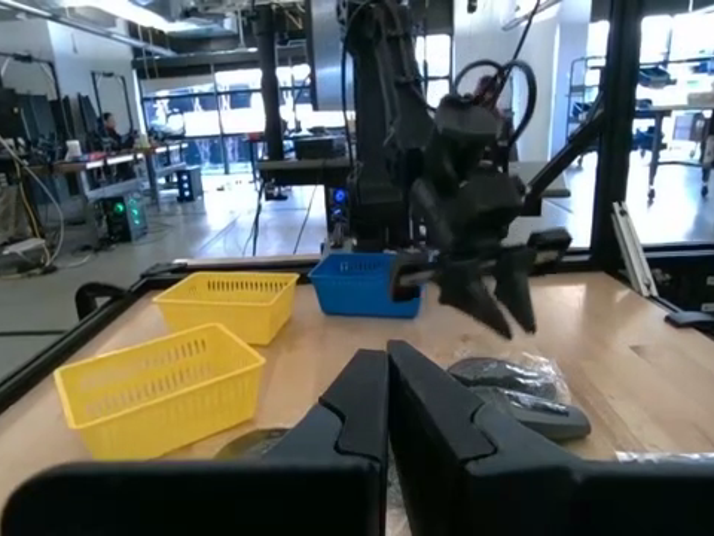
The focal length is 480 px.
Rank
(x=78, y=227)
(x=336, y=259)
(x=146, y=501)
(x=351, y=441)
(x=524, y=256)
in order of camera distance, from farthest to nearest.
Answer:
(x=78, y=227) > (x=336, y=259) > (x=524, y=256) > (x=351, y=441) > (x=146, y=501)

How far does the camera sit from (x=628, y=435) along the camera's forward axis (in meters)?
0.39

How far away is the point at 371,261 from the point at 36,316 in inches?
106.59

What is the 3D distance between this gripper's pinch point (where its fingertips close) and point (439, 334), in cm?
48.1

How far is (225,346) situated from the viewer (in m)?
0.47

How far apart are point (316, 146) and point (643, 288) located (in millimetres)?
909

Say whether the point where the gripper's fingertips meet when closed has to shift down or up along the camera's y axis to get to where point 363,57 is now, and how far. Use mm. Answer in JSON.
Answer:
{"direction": "up", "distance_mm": 294}

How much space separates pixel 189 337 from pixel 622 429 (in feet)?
1.30

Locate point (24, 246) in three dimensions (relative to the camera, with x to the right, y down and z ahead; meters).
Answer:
(-2.514, -0.164, 3.495)

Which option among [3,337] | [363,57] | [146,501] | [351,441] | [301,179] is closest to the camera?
[146,501]

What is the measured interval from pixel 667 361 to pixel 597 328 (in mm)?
87

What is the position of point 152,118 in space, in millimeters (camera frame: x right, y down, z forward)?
(-1887, -1377, 4348)

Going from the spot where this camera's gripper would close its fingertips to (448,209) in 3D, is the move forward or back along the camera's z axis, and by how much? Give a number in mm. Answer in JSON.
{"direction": "forward", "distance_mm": 354}

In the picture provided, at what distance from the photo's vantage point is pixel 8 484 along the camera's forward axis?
36.0cm

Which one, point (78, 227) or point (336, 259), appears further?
point (78, 227)

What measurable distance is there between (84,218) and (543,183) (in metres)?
4.09

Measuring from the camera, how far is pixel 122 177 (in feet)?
13.45

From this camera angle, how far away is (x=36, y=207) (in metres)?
3.67

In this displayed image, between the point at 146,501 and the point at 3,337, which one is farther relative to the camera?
the point at 3,337

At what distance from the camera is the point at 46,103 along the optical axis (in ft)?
12.08

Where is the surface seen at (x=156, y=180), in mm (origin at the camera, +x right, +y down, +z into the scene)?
(-1847, -801, 4353)

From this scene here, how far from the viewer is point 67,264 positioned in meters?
3.56

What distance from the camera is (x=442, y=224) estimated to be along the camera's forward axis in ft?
1.52

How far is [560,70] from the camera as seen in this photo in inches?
156.08

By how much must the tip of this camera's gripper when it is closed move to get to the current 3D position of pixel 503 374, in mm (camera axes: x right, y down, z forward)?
(129, 77, 336)

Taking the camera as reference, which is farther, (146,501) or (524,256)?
(524,256)

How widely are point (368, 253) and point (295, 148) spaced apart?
732 millimetres
